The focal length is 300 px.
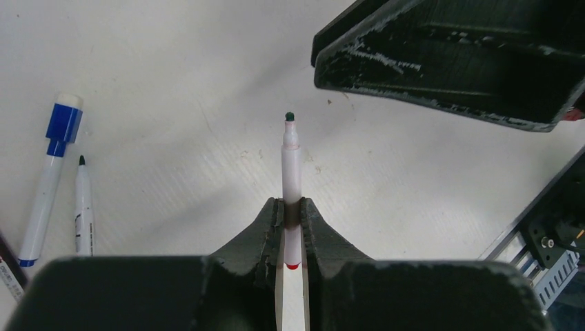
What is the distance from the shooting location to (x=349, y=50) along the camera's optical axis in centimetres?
9.9

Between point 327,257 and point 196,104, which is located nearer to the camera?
point 327,257

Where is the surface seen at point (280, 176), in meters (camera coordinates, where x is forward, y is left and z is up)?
(0.249, 0.013, -0.007)

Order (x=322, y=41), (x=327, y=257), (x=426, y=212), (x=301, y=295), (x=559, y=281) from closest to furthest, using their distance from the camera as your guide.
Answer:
(x=327, y=257)
(x=322, y=41)
(x=301, y=295)
(x=426, y=212)
(x=559, y=281)

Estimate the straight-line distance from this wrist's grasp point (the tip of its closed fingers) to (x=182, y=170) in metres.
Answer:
0.11

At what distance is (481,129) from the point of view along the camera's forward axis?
0.33m

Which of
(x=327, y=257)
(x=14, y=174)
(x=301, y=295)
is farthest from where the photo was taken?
(x=301, y=295)

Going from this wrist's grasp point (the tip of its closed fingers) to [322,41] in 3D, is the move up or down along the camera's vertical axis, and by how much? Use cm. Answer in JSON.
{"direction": "up", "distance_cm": 6.8}

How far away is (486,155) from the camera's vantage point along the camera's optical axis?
33.2 cm

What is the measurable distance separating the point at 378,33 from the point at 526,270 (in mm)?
398

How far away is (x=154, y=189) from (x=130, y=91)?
2.85 inches

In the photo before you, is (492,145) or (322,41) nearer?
(322,41)

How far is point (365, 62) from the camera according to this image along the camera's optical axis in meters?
0.10

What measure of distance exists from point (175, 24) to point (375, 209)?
0.23 metres

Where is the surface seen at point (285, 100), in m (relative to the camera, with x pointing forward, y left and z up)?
(0.251, 0.009, 0.057)

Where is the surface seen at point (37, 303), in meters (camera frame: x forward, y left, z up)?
(0.031, 0.027, -0.014)

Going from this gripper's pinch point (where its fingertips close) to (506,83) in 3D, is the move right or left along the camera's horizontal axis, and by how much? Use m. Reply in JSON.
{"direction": "right", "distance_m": 0.074}

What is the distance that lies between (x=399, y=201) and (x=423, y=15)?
8.78 inches

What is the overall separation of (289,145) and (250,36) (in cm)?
15.0

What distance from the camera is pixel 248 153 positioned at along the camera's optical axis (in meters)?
0.24

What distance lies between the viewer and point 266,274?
7.4cm

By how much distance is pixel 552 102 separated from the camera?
0.313 feet

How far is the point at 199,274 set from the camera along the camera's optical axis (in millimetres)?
34

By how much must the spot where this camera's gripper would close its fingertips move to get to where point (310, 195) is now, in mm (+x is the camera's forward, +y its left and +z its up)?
(109, -14, -5)

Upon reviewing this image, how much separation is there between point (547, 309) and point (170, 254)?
1.467 feet

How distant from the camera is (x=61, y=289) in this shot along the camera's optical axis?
32 mm

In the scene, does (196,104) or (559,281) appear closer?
(196,104)
